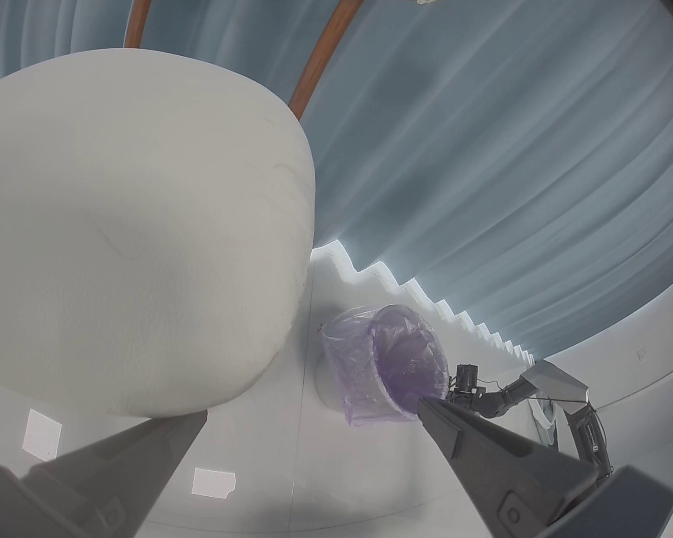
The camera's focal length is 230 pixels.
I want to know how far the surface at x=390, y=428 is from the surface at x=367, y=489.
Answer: approx 192 mm
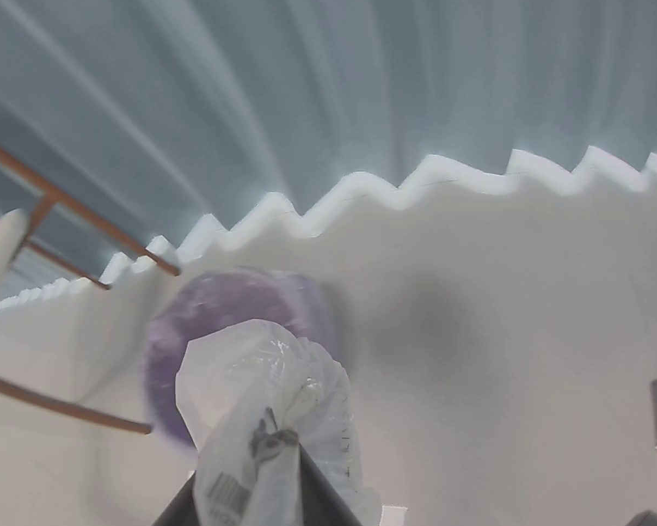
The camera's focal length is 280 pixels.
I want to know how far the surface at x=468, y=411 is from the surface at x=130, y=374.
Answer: approx 766 mm
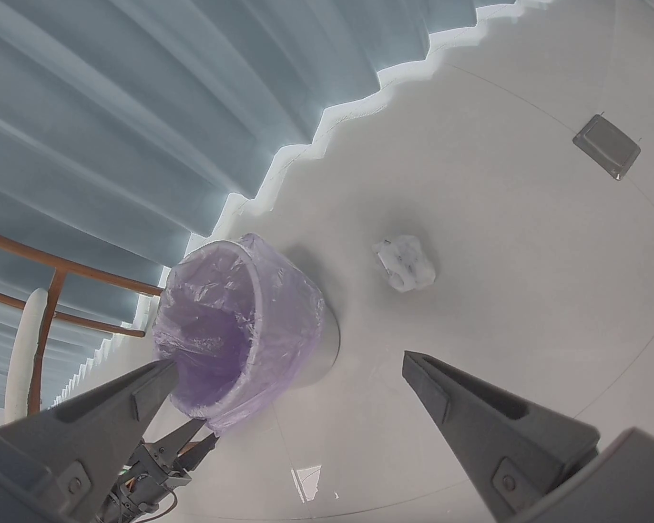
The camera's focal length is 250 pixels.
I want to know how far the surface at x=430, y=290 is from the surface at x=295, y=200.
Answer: approx 392 mm
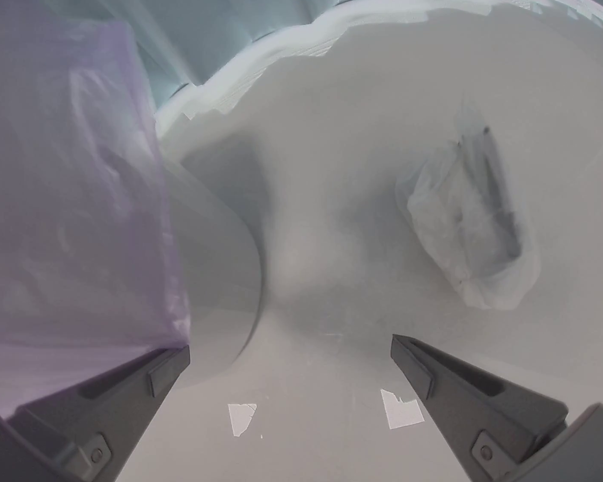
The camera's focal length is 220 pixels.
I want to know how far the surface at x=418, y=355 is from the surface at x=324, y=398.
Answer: approx 92 mm
